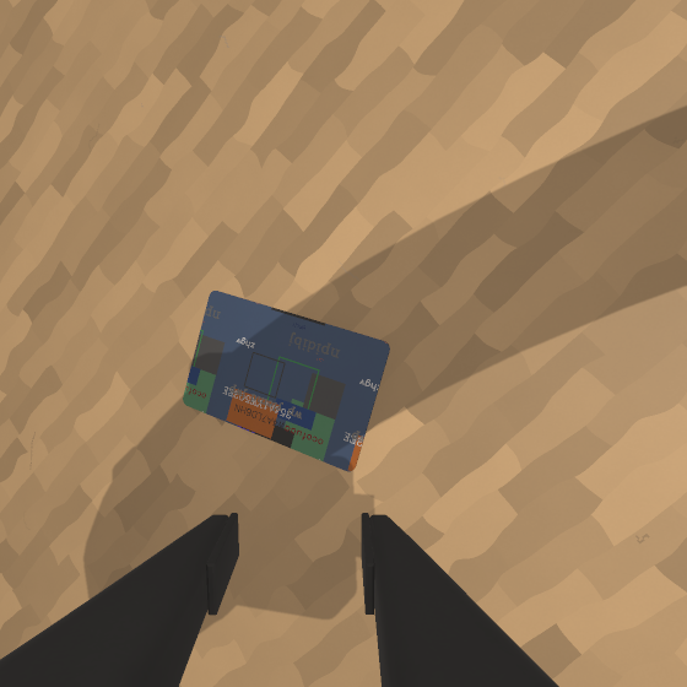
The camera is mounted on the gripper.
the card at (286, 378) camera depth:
19.2 centimeters
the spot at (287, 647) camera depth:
19.1 centimeters
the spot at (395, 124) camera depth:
17.9 centimeters
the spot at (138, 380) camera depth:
21.9 centimeters
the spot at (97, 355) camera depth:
22.7 centimeters
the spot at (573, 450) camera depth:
15.7 centimeters
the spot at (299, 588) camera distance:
18.9 centimeters
